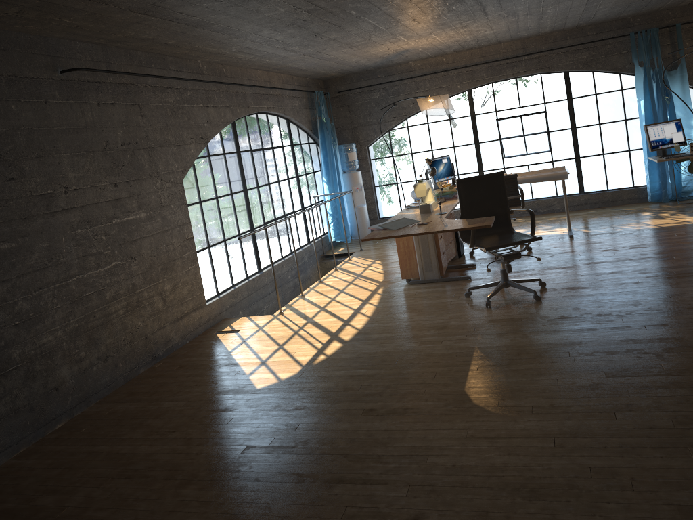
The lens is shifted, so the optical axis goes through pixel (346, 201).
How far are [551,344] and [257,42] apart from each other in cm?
362

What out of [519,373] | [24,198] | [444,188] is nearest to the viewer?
[519,373]

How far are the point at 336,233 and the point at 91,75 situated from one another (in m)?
4.67

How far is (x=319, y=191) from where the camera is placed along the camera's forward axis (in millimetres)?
28046

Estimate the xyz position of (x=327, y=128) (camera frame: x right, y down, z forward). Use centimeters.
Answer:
(-27, -107, 868)

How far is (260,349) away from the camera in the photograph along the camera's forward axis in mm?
4655

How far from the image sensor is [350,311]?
5.30 meters

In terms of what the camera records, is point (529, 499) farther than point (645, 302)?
No

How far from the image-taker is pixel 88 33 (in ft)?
13.7

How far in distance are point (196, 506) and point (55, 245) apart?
6.88ft

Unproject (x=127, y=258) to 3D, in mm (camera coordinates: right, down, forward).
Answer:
(-1678, 432, 4578)

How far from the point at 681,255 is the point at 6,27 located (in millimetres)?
5560

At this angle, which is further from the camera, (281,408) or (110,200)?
(110,200)

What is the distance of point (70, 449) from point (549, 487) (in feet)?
8.59

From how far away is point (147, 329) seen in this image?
4694 mm

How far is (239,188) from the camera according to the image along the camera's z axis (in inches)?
1329

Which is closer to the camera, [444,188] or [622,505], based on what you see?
[622,505]

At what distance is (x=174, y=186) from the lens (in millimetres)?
5281

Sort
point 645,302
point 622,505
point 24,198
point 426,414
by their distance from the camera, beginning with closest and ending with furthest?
point 622,505, point 426,414, point 24,198, point 645,302

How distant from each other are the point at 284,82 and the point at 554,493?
254 inches

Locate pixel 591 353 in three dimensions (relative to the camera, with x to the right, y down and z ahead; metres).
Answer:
(1.45, 0.90, 3.53)

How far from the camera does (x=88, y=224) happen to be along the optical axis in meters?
4.24

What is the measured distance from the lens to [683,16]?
7808mm
